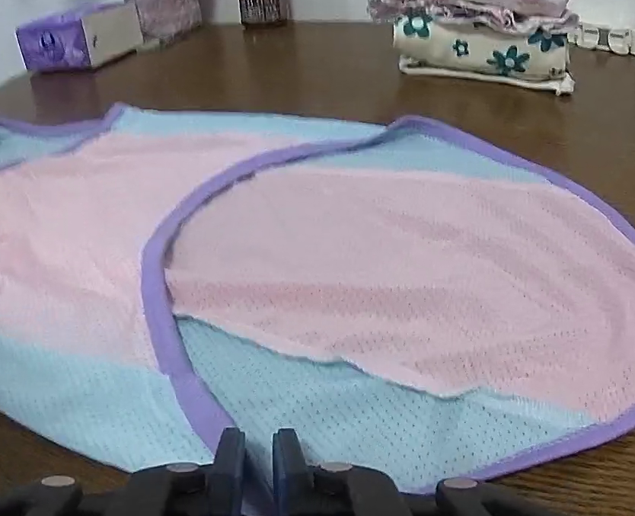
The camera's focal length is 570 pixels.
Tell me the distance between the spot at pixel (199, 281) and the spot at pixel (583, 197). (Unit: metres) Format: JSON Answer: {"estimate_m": 0.209}
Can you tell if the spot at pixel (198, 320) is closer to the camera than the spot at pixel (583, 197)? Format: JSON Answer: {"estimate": true}
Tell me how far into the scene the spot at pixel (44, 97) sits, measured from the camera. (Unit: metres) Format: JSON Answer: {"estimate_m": 0.550}
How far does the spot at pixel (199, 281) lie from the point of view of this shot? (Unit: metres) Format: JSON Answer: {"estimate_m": 0.249}
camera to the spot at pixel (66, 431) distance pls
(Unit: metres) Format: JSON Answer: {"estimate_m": 0.183}
